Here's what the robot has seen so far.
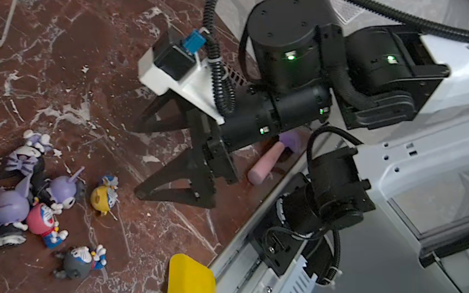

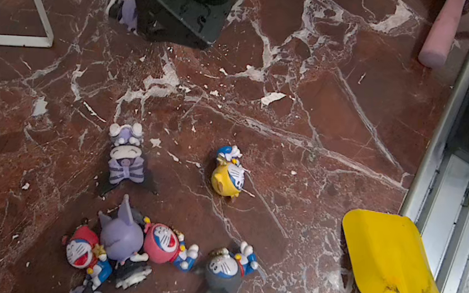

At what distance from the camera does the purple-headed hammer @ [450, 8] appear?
47.2 centimetres.
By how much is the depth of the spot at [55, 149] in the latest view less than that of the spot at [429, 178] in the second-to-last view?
18.5 centimetres.
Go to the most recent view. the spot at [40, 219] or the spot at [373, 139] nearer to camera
The spot at [40, 219].
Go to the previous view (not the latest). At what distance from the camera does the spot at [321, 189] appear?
55.0 centimetres.
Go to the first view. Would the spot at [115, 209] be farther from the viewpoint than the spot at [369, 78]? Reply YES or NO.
YES.
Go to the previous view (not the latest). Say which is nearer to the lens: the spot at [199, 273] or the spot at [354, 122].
The spot at [354, 122].
